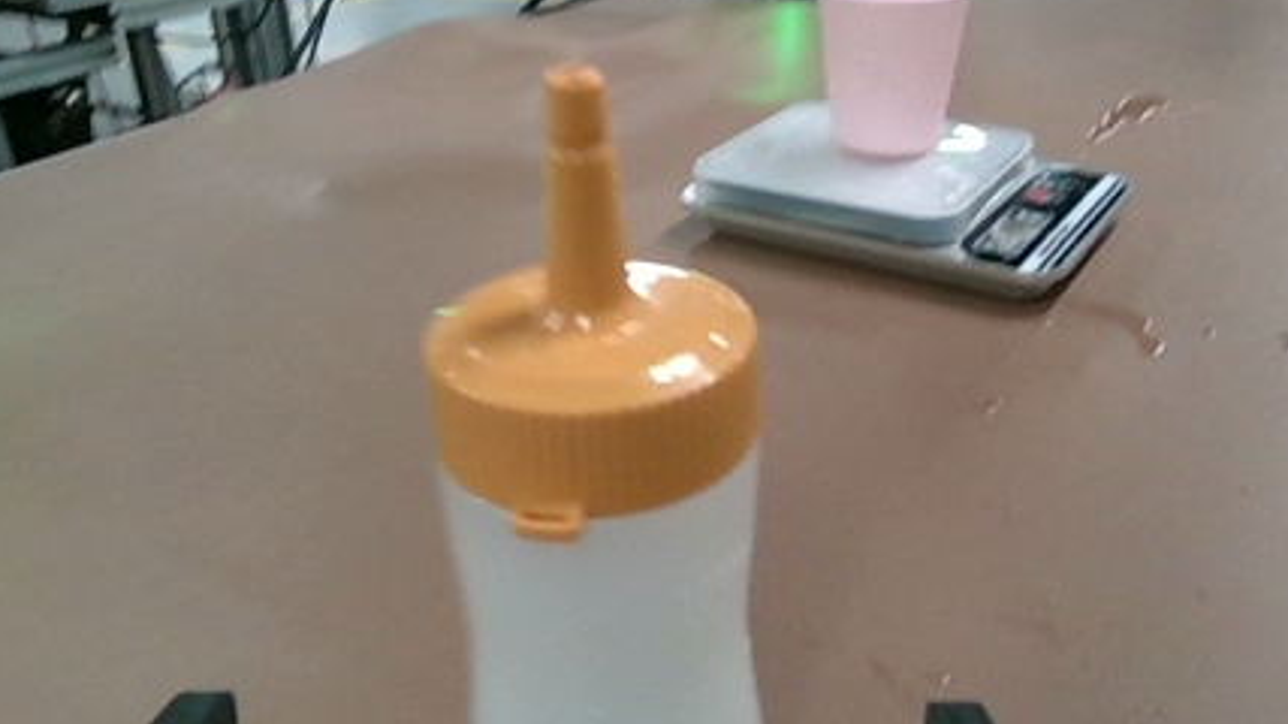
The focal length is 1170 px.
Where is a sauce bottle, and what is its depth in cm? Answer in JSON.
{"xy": [607, 638], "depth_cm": 18.2}
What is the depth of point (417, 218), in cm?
65.3
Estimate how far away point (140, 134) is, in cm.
81.3
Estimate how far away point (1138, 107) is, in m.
0.79
